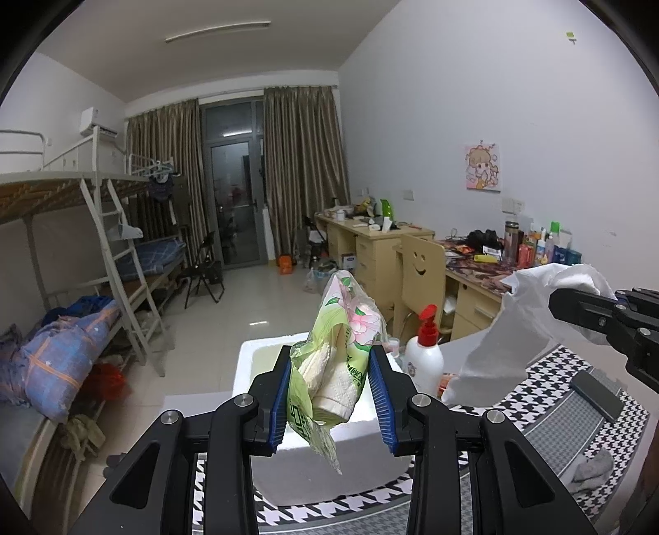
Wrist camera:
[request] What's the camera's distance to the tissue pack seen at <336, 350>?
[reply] 0.3 ft
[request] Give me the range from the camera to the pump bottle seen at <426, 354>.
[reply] 1.0 ft
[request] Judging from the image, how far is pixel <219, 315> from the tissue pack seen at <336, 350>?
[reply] 8.2 ft
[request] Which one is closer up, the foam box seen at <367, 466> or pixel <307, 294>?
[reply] the foam box seen at <367, 466>
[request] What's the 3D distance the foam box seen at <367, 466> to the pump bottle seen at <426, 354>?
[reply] 0.5 ft
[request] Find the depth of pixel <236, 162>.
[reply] 10.6 ft
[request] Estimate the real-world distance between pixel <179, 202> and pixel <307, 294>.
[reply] 6.8 ft
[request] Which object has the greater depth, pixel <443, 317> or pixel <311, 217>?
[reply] pixel <311, 217>
